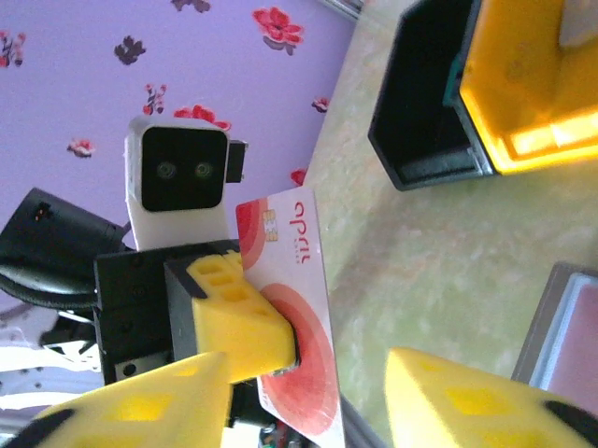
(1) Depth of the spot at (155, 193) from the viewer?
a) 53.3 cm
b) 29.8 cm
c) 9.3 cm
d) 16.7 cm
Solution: d
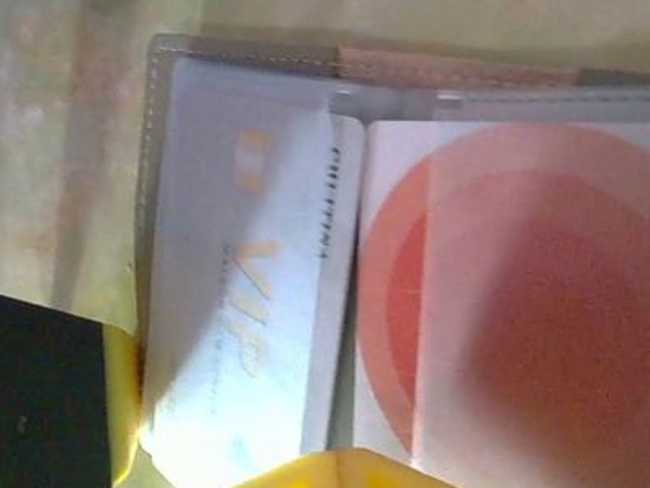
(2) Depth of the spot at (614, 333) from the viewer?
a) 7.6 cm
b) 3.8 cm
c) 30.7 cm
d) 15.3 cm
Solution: a
